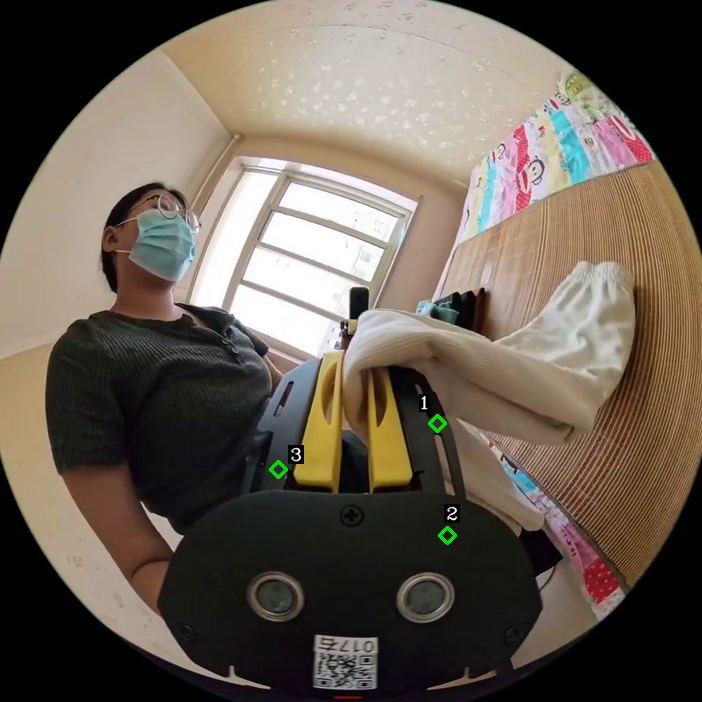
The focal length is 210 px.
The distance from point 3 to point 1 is 63 millimetres.
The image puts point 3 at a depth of 61 millimetres.
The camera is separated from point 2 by 39 millimetres.
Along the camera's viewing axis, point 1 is 77 millimetres out.
